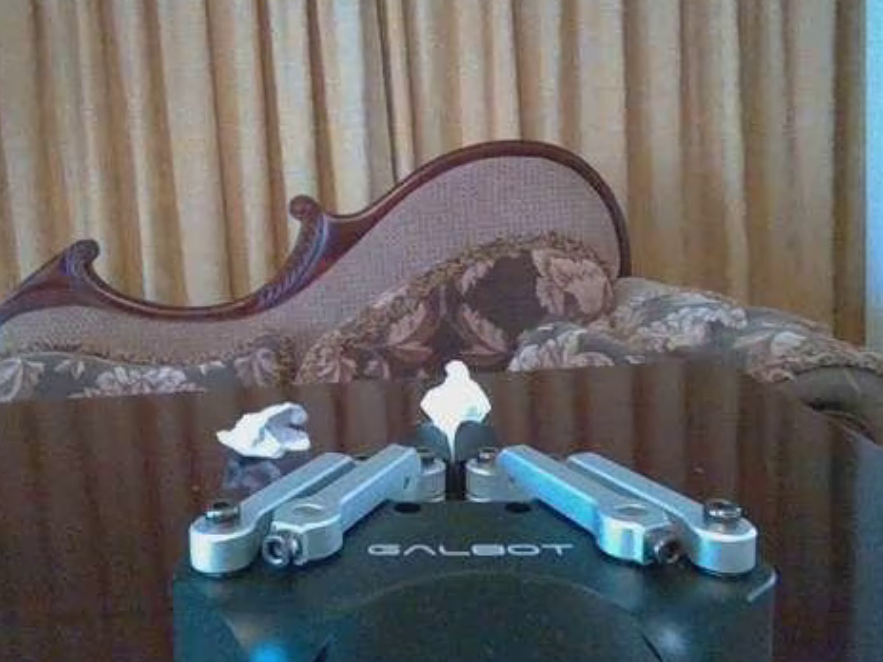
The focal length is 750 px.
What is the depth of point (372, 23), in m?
2.302
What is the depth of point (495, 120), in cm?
239.1
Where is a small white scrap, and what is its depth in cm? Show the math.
Position in the image: (271, 432)
Endpoints: (225, 444), (304, 423)
Span in the image = sqrt((304 - 225)**2 + (444 - 423)**2) = 82 px
Real span ~ 6.0 cm
Depth = focal length * real span / span in the image = 750 * 6.0 / 82 = 54.9 cm
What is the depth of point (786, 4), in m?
2.408
